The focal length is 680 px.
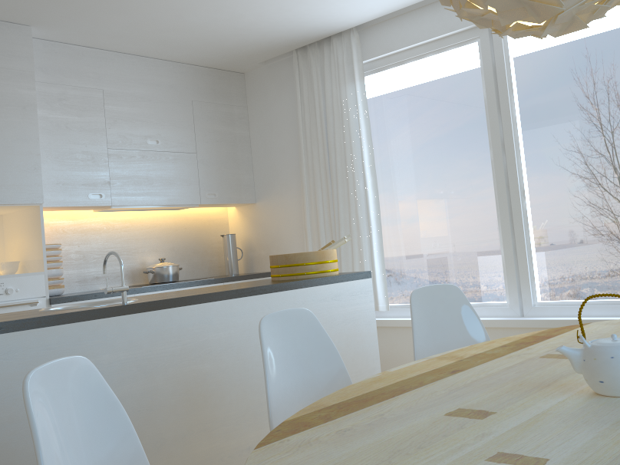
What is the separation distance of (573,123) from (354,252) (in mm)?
1770

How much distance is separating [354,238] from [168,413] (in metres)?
2.55

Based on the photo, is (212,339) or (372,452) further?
(212,339)

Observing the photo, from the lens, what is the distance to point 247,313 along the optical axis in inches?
122

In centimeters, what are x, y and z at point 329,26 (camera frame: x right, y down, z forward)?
(14, -150, 489)

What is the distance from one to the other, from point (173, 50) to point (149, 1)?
99 cm

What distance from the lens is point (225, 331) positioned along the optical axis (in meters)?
3.00

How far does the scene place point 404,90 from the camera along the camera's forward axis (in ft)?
16.1

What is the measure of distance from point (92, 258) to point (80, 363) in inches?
147

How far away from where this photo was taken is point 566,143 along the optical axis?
412 cm

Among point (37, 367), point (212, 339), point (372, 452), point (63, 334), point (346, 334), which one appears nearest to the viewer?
point (372, 452)

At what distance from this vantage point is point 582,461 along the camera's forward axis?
1.06m

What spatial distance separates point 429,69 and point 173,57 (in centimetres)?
199

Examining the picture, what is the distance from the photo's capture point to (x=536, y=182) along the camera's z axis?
4264 mm

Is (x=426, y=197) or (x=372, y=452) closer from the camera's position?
(x=372, y=452)

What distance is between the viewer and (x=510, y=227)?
4368mm

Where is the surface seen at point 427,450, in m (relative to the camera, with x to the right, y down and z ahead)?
(0.20, 0.38, 1.18)

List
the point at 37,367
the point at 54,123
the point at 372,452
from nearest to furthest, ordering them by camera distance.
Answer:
1. the point at 372,452
2. the point at 37,367
3. the point at 54,123

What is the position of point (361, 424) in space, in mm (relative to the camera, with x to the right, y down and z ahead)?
(104, 391, 1398)

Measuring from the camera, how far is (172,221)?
18.8 feet

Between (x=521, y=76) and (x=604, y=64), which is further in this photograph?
(x=521, y=76)

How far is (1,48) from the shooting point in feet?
13.7

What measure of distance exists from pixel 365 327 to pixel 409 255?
1363mm
